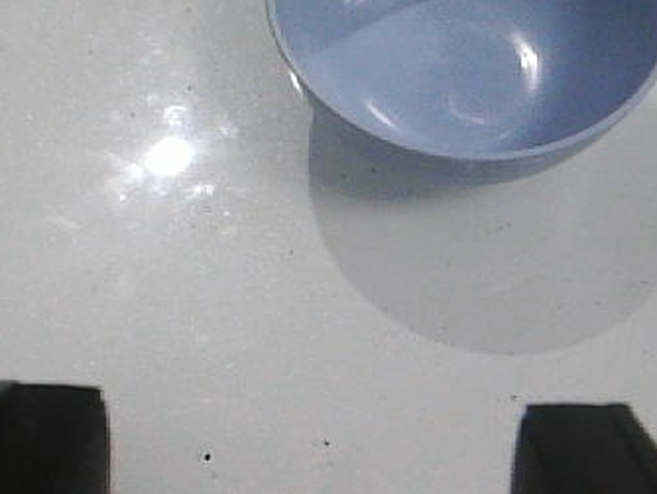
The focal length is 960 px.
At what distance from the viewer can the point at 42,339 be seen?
1.059ft

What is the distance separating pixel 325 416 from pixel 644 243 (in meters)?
0.127

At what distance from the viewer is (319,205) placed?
0.344 metres

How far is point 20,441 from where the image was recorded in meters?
0.098

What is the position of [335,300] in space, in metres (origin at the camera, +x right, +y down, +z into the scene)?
(0.002, 0.018, 0.329)

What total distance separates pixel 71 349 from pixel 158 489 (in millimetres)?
56

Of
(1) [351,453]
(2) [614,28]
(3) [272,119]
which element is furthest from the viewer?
(3) [272,119]

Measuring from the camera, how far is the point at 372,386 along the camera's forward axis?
0.316 m

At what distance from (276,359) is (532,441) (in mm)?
222

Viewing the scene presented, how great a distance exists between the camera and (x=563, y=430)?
0.338ft

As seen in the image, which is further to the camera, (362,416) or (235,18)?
(235,18)

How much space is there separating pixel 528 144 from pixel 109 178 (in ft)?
0.500

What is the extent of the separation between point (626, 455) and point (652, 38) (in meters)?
0.244

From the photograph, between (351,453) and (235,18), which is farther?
(235,18)

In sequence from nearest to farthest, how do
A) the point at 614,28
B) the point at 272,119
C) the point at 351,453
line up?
the point at 351,453, the point at 614,28, the point at 272,119

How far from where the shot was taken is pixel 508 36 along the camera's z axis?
1.220 ft

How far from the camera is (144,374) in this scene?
31.8cm

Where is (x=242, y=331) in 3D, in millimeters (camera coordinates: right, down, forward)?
(-29, 28, 324)

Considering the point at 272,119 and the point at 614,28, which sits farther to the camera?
the point at 272,119

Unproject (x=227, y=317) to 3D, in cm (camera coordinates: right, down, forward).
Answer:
(-3.4, 2.4, 32.6)

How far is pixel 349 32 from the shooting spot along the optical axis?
14.47 inches

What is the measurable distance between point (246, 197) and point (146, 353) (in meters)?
0.066

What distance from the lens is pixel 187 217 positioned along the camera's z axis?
342 millimetres
